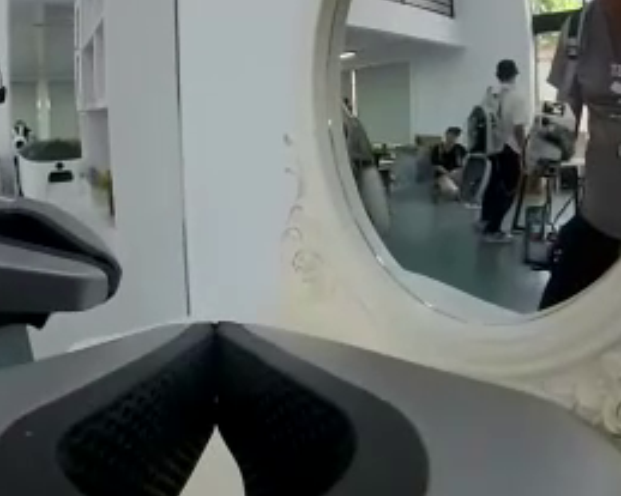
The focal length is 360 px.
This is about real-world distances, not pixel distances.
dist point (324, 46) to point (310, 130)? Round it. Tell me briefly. Just about 14cm.
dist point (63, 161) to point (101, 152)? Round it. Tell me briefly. Just about 79cm.
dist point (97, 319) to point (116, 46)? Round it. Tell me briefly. Just about 96cm.
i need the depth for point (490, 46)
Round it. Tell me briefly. Maybe 37cm.
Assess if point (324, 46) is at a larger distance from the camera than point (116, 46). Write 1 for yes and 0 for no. 0
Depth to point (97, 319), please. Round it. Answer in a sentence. It's roughly 118cm from the lens.
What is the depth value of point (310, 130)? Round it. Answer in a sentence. That's 57cm.
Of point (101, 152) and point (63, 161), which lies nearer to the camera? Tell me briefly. Point (101, 152).
